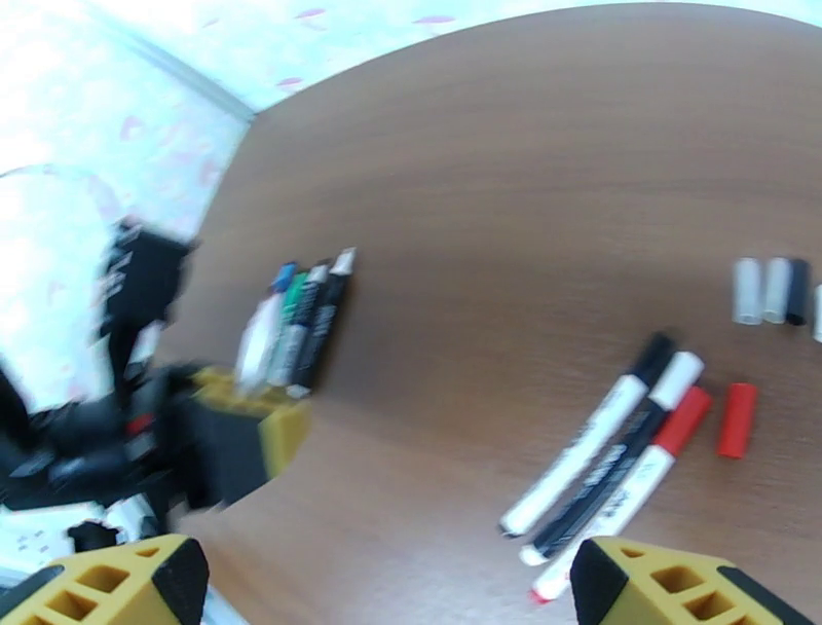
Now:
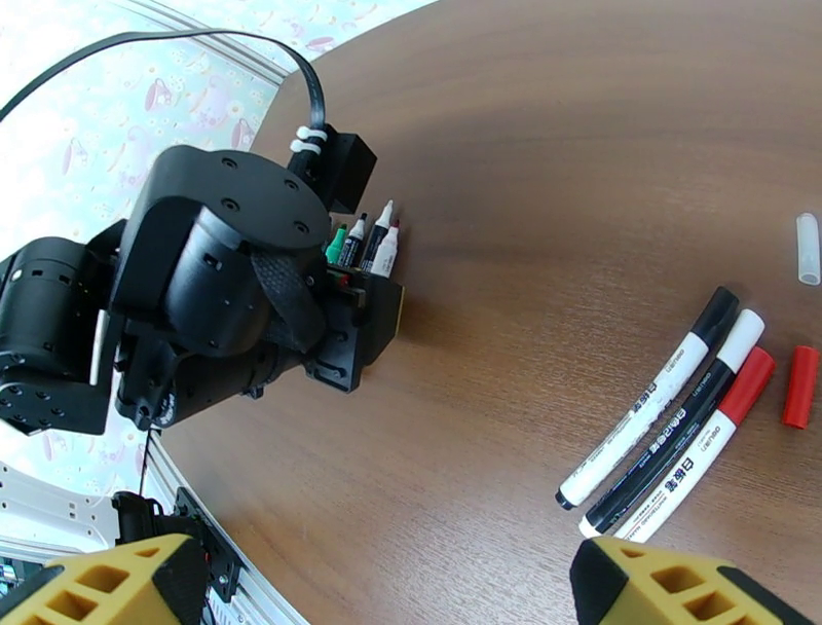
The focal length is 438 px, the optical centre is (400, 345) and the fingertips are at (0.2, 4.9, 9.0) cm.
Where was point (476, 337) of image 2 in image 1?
[426, 381]
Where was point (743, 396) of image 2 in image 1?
[679, 431]
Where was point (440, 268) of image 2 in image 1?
[393, 316]
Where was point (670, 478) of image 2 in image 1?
[606, 508]
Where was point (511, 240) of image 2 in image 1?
[459, 289]
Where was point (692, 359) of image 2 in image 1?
[628, 399]
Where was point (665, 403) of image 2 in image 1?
[604, 440]
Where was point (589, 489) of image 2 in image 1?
[530, 520]
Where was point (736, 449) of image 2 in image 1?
[673, 480]
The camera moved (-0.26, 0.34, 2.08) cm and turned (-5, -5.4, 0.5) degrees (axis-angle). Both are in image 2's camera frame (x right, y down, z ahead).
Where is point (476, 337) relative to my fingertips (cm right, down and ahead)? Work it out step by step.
In image 1: (426, 381)
Lens distortion: small
Corrected for the turn = (426, 381) rotated by (5, 5.4, -0.5) degrees = (468, 342)
Parallax in x = 468 - 476 = -8 px, too small to triangulate
Estimated depth ≈ 28.2 cm
Right of the camera = (x - centre x) × depth / focal length = (476 - 400) × 28.2 / 438 = 4.9 cm
Down from the camera = (y - centre y) × depth / focal length = (337 - 345) × 28.2 / 438 = -0.5 cm
Offset = (right, down, depth) - fingertips = (4.9, -0.5, 28.2) - (0.2, 4.9, 9.0) = (4.7, -5.4, 19.2) cm
Between the fingers? no
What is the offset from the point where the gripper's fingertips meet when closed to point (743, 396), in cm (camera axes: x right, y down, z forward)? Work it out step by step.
In image 1: (679, 431)
Lens distortion: small
Corrected for the turn = (679, 431) rotated by (5, 5.4, -0.5) degrees = (737, 394)
Parallax in x = 737 - 743 = -6 px, too small to triangulate
Estimated depth ≈ 15.3 cm
Right of the camera ≈ 16.3 cm
Down from the camera ≈ 2.4 cm
Offset = (right, down, depth) - fingertips = (16.3, 2.4, 15.3) - (0.2, 4.9, 9.0) = (16.1, -2.5, 6.3) cm
Between the fingers? no
